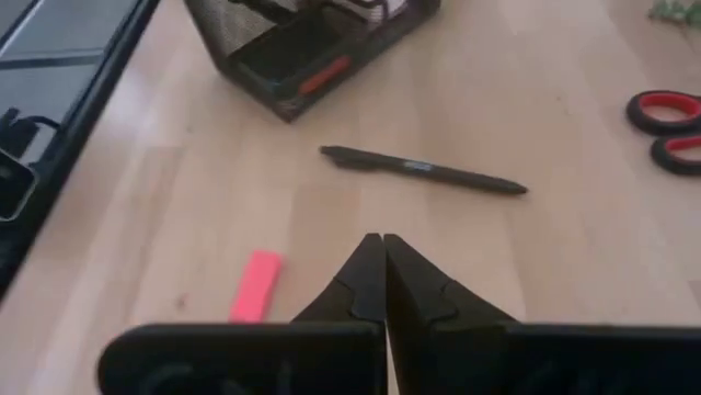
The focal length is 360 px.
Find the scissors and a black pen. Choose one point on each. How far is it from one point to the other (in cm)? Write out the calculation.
Scissors: at (677, 133), depth ~ 25.1 cm
Black pen: at (352, 158), depth ~ 25.7 cm
Difference across the image ~ 23.3 cm
Depth difference = 25.7 - 25.1 = 0.6 cm
Distance = sqrt(difference across the image**2 + depth difference**2) = sqrt(23.3**2 + 0.6**2) = 23.3 cm
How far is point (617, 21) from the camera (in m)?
0.326
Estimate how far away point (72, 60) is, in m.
0.357
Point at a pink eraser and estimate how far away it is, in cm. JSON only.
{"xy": [249, 306], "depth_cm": 20.6}
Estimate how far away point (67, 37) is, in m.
0.381
